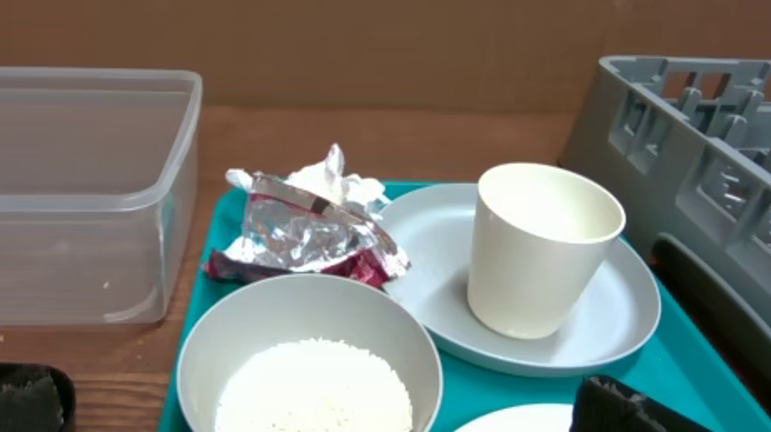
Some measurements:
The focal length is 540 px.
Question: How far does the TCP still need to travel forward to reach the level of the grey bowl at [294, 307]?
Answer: 17.5 cm

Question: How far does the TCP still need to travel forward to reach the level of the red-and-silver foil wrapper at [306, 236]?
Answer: 22.8 cm

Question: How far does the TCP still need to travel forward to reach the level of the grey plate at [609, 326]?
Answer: 19.7 cm

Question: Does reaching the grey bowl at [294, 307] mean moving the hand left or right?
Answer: left

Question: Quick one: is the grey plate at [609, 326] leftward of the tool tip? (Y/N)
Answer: N

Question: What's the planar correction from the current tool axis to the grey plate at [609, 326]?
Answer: right: 18.2 cm, then down: 14.4 cm

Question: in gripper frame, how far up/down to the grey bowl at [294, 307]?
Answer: down: 11.3 cm

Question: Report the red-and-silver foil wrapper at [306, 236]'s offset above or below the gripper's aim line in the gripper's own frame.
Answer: down: 9.8 cm

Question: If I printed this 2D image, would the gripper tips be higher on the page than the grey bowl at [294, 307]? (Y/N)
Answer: N

